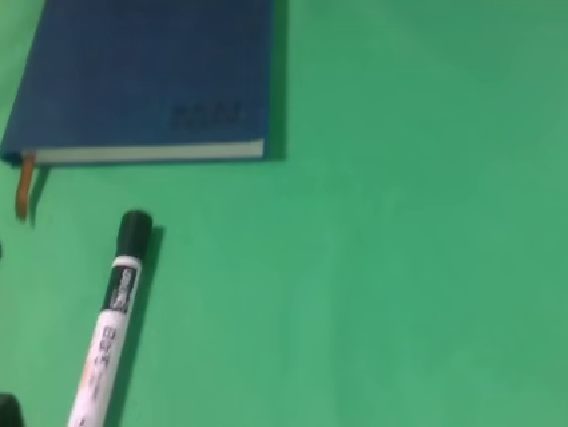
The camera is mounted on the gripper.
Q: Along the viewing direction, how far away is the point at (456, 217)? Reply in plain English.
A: Roughly 17.5 inches from the viewpoint.
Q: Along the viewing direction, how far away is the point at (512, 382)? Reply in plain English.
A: Roughly 15.0 inches from the viewpoint.
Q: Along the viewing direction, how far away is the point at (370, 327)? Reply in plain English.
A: Roughly 16.0 inches from the viewpoint.
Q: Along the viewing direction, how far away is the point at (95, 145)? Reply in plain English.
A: Roughly 18.9 inches from the viewpoint.
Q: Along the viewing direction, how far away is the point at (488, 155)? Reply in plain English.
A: Roughly 18.6 inches from the viewpoint.
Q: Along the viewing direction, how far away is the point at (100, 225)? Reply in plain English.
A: Roughly 18.3 inches from the viewpoint.
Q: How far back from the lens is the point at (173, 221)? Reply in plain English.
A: Roughly 18.1 inches from the viewpoint.
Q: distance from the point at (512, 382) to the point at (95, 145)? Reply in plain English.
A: I'd say 10.6 inches.
